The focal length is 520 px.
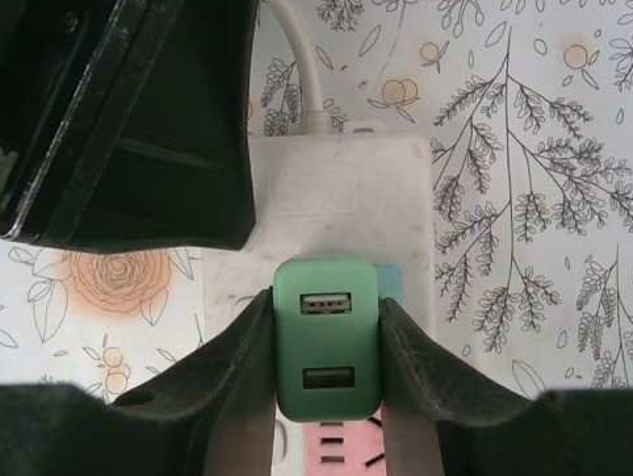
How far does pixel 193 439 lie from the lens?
0.052 meters

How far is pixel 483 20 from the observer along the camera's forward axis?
193mm

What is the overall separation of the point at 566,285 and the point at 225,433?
6.60 inches

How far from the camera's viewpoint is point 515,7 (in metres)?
0.192

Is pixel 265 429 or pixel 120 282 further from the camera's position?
pixel 120 282

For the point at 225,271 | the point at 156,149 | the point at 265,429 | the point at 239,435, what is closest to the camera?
the point at 239,435

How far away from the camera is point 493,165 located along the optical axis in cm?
19.5

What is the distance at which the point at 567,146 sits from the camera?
192 millimetres

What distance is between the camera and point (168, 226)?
0.448ft

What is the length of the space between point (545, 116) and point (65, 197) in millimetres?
169

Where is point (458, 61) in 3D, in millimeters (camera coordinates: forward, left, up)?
(195, -54, 67)

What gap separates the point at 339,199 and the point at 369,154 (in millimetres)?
18

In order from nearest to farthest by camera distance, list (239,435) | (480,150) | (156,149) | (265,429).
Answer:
(239,435)
(265,429)
(156,149)
(480,150)

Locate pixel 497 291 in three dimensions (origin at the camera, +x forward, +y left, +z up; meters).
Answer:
(0.196, -0.070, -0.020)

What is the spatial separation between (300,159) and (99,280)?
10.0 centimetres

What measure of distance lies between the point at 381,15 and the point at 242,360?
154 millimetres

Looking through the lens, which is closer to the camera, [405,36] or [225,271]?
[225,271]

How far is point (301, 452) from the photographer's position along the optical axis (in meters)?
0.174

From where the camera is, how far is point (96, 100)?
93 millimetres

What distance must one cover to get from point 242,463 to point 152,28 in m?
0.076

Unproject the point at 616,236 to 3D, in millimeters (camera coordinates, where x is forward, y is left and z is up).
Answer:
(191, -114, 1)

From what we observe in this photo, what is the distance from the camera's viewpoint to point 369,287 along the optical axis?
126 millimetres

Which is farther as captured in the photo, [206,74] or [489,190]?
[489,190]
